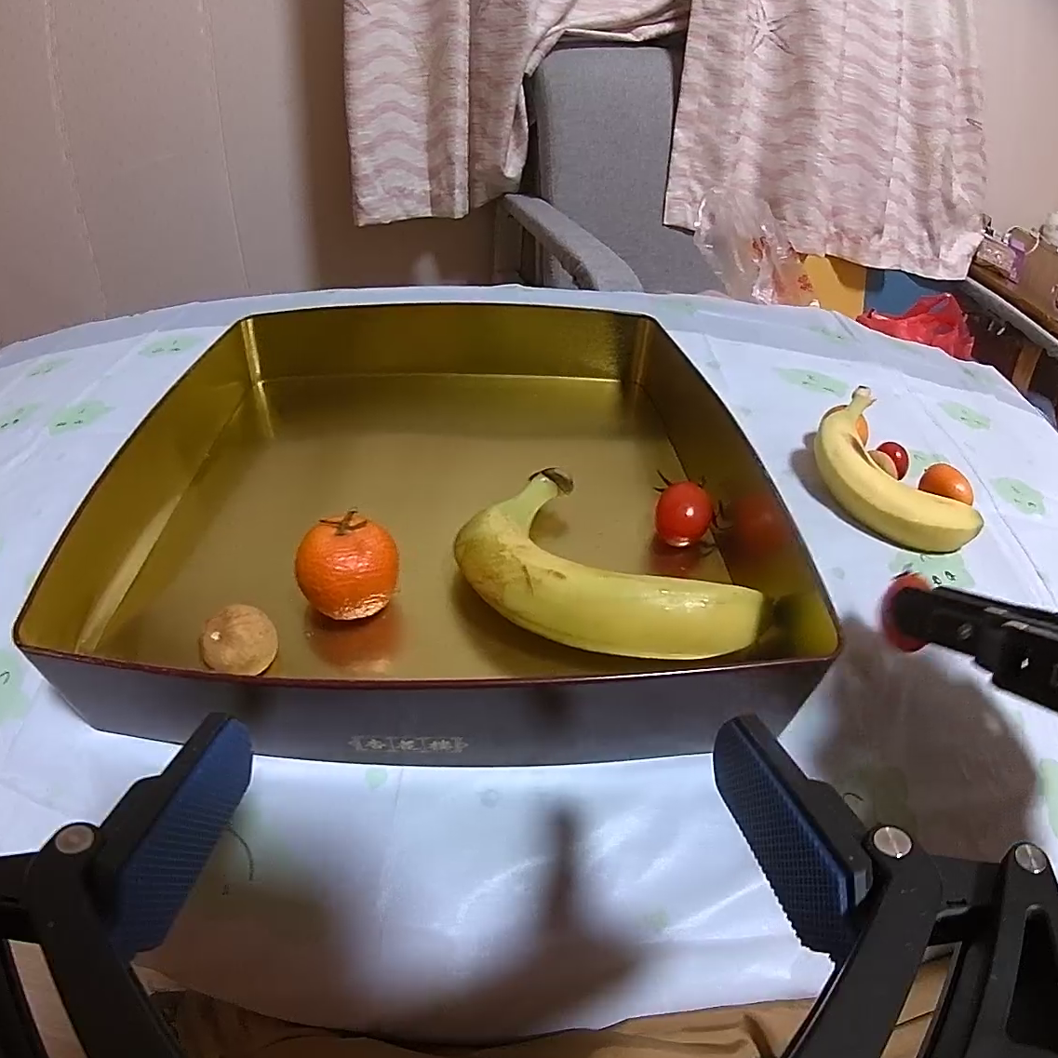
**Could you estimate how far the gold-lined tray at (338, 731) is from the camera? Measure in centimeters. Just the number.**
16.0

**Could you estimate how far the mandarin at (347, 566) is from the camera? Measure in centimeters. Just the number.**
19.8

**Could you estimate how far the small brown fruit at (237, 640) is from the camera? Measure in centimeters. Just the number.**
18.3

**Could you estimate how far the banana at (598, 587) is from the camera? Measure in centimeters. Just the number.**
19.5

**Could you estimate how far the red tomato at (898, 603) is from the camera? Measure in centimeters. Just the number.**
16.7

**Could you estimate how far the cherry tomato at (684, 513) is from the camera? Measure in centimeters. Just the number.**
24.1

